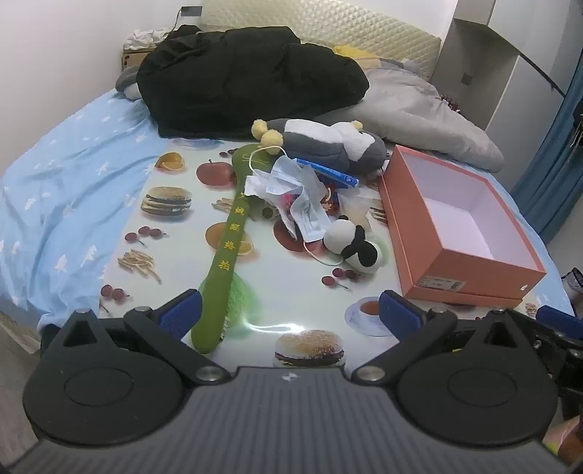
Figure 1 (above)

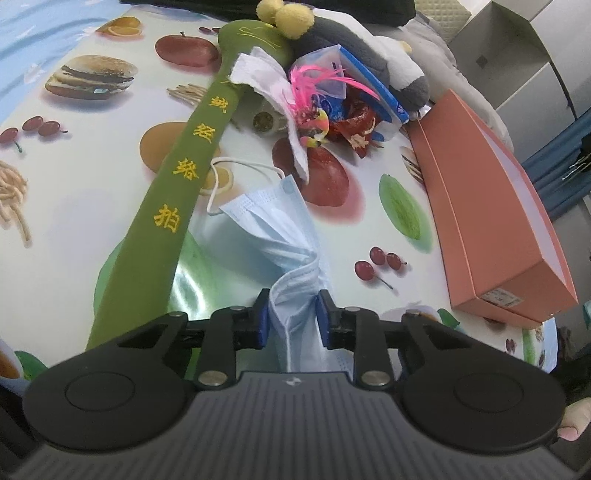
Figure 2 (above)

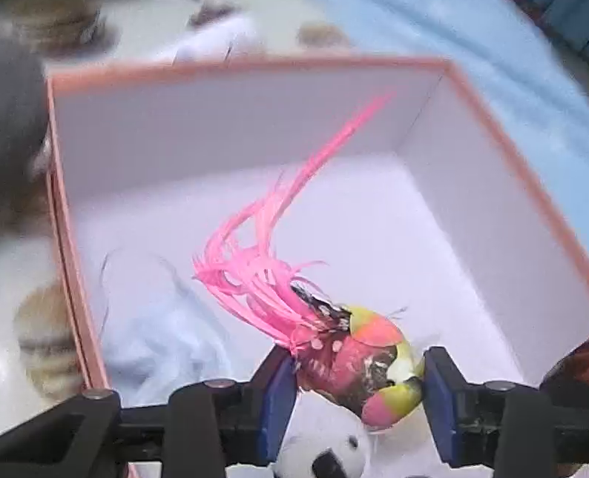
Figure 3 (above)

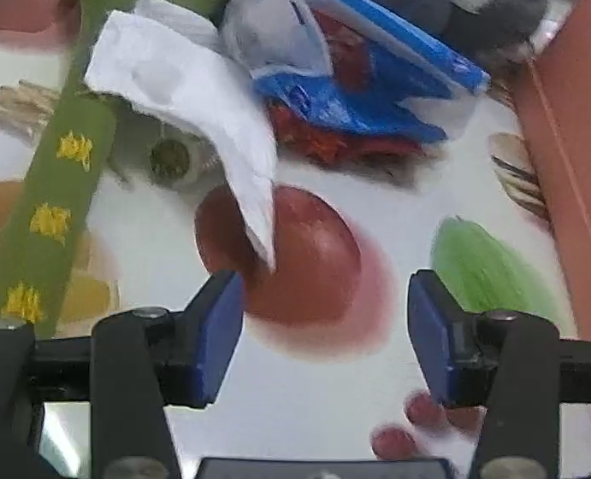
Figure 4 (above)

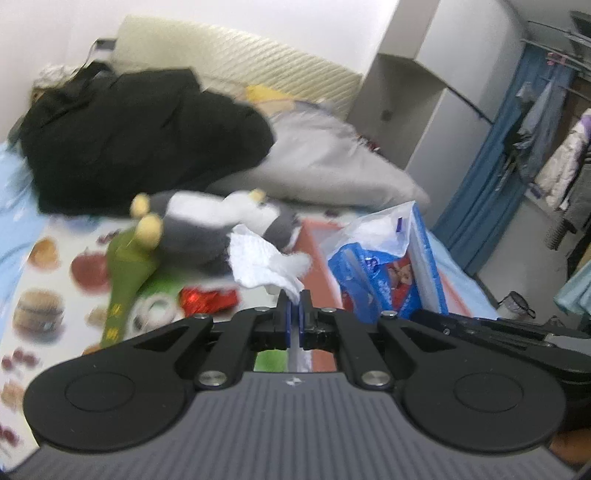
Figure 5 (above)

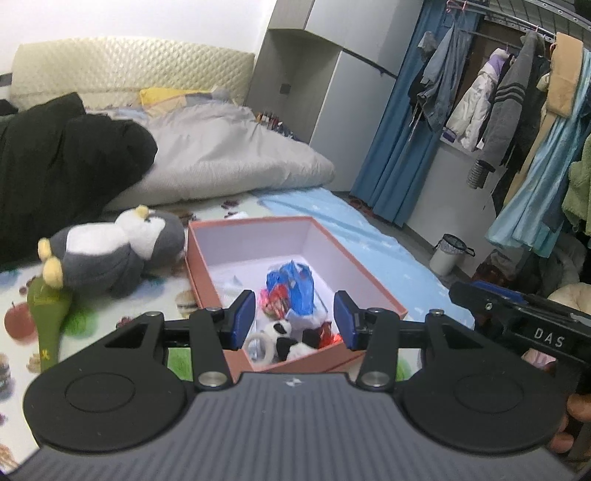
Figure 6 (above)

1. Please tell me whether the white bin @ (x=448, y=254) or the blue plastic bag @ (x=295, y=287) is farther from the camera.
the white bin
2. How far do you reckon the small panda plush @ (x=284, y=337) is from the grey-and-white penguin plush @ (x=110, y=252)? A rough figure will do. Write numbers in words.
three hundred forty-one millimetres
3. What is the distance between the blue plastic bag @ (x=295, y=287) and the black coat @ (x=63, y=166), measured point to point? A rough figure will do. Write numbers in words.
five hundred ninety-four millimetres
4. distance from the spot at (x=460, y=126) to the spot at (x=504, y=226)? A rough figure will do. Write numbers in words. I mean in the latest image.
seven hundred sixteen millimetres
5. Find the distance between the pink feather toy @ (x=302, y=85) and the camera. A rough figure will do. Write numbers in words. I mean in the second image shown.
two hundred twenty-eight millimetres
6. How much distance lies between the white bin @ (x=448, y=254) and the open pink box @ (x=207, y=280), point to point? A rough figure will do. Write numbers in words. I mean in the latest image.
two thousand ten millimetres
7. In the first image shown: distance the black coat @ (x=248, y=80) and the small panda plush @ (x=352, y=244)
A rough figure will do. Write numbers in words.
five hundred ten millimetres
